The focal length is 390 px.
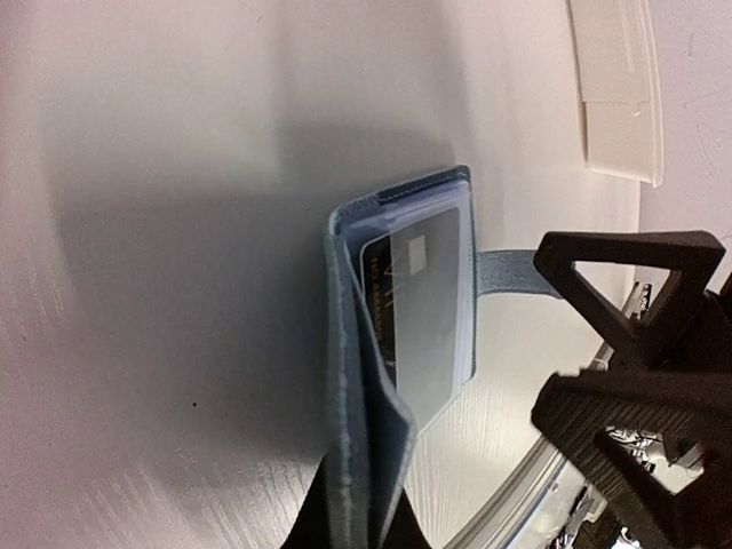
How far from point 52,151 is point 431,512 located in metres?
0.24

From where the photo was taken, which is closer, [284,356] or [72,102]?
[72,102]

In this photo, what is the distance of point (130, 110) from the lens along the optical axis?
0.242 ft

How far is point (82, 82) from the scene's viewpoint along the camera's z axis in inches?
2.55

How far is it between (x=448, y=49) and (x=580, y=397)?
141 mm

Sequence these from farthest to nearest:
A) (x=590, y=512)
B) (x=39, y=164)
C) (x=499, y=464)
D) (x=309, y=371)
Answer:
(x=590, y=512), (x=499, y=464), (x=309, y=371), (x=39, y=164)

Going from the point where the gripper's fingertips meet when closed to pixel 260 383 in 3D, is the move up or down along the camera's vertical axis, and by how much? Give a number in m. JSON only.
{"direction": "up", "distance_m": 0.019}

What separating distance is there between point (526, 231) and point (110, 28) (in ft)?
0.71

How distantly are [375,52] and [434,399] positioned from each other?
0.438 feet

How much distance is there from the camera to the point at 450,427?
0.19m

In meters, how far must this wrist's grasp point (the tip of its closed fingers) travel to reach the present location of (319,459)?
0.04

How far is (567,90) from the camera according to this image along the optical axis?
24.4 cm

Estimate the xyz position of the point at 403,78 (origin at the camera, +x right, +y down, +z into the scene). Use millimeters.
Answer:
(17, -68, 128)

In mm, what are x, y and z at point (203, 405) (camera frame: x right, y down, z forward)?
(-41, 37, 96)

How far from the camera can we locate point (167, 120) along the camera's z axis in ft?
0.26

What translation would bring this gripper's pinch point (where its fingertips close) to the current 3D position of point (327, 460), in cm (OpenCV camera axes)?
(-0.6, -0.7, -0.8)

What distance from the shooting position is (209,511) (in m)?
0.10

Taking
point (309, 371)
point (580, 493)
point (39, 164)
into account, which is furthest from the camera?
point (580, 493)

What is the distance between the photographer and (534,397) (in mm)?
274

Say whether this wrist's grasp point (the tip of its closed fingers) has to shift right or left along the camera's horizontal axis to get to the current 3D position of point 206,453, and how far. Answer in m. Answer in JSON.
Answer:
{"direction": "left", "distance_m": 0.043}

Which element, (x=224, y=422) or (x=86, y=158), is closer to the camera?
(x=86, y=158)

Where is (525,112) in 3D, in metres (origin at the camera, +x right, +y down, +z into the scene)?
(0.097, -0.088, 0.196)

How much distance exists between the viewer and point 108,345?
0.255ft

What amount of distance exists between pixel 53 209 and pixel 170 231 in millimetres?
29

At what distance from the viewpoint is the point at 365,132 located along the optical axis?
12.1cm

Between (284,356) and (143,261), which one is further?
(284,356)

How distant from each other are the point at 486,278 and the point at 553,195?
0.379ft
